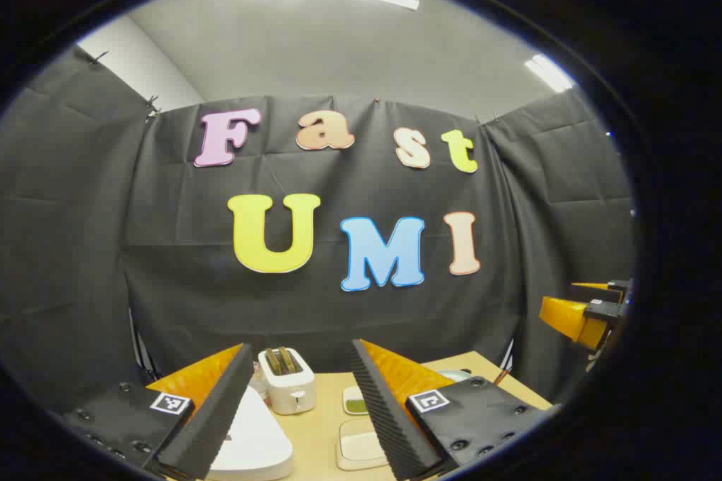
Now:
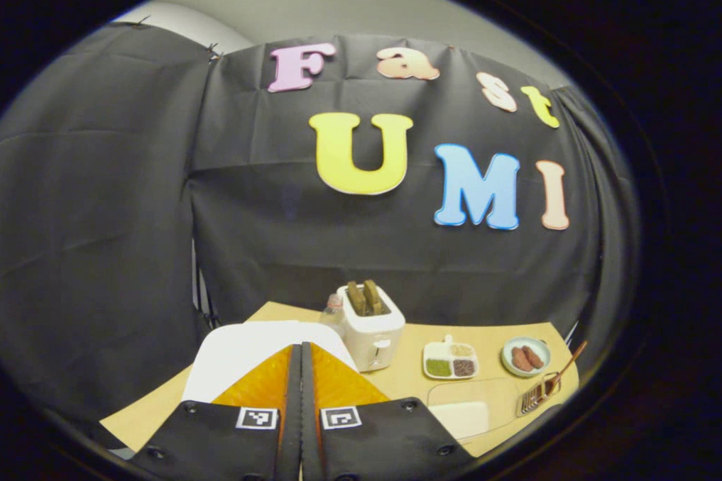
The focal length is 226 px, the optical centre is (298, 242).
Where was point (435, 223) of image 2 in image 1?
[342, 290]
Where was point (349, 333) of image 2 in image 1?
[269, 388]
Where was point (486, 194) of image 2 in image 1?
[390, 259]
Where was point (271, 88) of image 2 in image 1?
[196, 162]
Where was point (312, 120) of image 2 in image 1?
[230, 203]
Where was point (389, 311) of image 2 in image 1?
[301, 369]
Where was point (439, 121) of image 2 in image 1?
[348, 192]
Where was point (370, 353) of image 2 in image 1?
[291, 401]
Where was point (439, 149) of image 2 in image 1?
[344, 223]
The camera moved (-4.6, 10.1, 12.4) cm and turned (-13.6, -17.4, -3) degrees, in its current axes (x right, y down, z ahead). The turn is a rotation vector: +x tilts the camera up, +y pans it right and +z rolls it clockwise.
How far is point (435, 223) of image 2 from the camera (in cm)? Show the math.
Match in image 1: (342, 290)
Lens distortion: too large to triangulate
Depth ≈ 66.7 cm
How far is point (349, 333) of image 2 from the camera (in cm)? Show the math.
Match in image 1: (269, 388)
Lens distortion: too large to triangulate
Depth ≈ 49.0 cm
